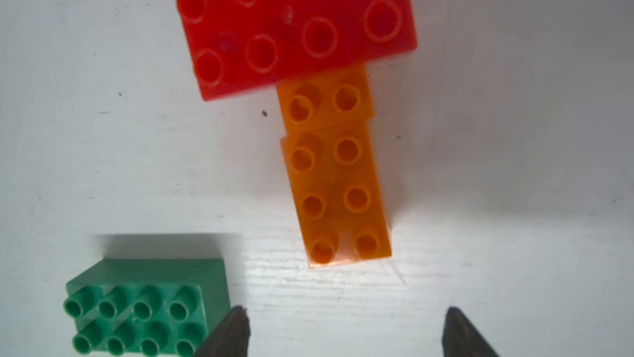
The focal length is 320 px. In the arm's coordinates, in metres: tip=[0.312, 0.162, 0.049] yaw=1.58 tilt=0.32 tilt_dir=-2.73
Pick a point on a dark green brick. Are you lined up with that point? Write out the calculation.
Dark green brick: at (149, 308)
Going straight down, the gripper lands at: (353, 250)
Offset right in the picture ≈ -0.081 m
Offset up in the picture ≈ -0.018 m
Picture right, in the arm's axes = (cos(yaw), sin(yaw)) = (cos(1.58), sin(1.58)) = (-0.009, 1.000)
Picture up, in the arm's axes = (-sin(yaw), cos(yaw)) = (-1.000, -0.009)
Move = offset right * picture right + offset up * picture up = -0.081 * (-0.009, 1.000) + (-0.018) * (-1.000, -0.009) = (0.019, -0.081) m
Target = tip + move = (0.312, 0.162) + (0.019, -0.081) = (0.331, 0.081) m
Length of the move = sqrt(0.019^2 + (-0.081)^2) = 0.083 m
Lined up (within 0.02 m)? 0.083 >= 0.02, so no
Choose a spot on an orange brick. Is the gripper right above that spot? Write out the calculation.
Orange brick: at (329, 160)
Going straight down, the gripper lands at: (353, 250)
Offset right in the picture ≈ -0.008 m
Offset up in the picture ≈ 0.042 m
Picture right, in the arm's axes = (cos(yaw), sin(yaw)) = (cos(1.58), sin(1.58)) = (-0.009, 1.000)
Picture up, in the arm's axes = (-sin(yaw), cos(yaw)) = (-1.000, -0.009)
Move = offset right * picture right + offset up * picture up = -0.008 * (-0.009, 1.000) + 0.042 * (-1.000, -0.009) = (-0.042, -0.008) m
Target = tip + move = (0.312, 0.162) + (-0.042, -0.008) = (0.270, 0.154) m
Length of the move = sqrt((-0.042)^2 + (-0.008)^2) = 0.043 m
Lined up (within 0.02 m)? 0.043 >= 0.02, so no
